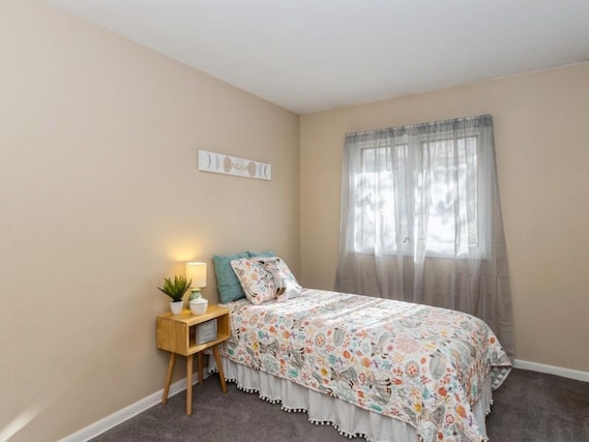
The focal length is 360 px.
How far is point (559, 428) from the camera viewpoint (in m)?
2.32

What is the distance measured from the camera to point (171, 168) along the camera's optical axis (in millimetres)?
2873

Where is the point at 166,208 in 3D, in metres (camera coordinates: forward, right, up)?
(2.82, -1.00, 0.10)

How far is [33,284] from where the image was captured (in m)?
2.07

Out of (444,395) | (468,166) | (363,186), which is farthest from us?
(363,186)

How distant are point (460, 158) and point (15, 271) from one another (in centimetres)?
351

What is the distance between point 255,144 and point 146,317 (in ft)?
6.47

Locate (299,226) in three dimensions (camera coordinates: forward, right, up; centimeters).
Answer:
(447, 7, -7)

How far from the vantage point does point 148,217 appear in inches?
106

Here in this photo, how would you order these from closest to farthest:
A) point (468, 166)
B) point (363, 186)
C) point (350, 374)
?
point (350, 374) → point (468, 166) → point (363, 186)

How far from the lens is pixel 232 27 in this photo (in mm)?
2410

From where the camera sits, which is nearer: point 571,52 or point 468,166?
point 571,52

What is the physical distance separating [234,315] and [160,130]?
5.09ft

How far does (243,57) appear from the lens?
113 inches

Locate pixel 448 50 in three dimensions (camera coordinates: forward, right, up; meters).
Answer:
(2.73, 1.18, 1.30)

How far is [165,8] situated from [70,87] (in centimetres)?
76

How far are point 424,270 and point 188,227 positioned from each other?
2.31 m

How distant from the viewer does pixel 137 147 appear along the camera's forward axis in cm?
263

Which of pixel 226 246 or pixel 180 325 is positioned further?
pixel 226 246

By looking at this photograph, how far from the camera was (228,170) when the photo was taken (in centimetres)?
339

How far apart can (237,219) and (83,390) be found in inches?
71.5

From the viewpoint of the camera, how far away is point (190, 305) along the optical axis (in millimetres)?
2697

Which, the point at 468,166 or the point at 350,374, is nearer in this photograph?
the point at 350,374
